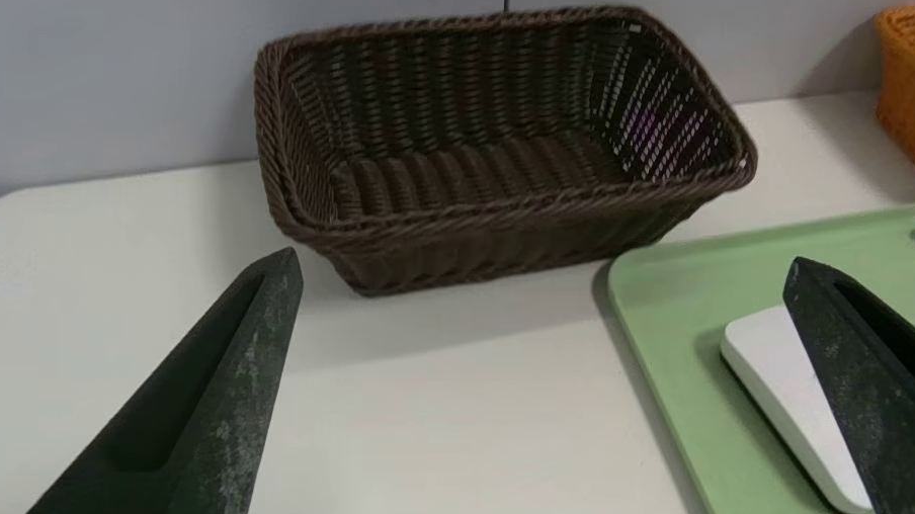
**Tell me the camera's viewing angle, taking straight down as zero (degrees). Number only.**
43

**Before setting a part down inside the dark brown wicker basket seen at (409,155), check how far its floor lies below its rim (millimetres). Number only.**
93

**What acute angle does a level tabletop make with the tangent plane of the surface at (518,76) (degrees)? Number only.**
82

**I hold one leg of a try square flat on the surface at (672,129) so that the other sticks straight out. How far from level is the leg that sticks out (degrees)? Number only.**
14

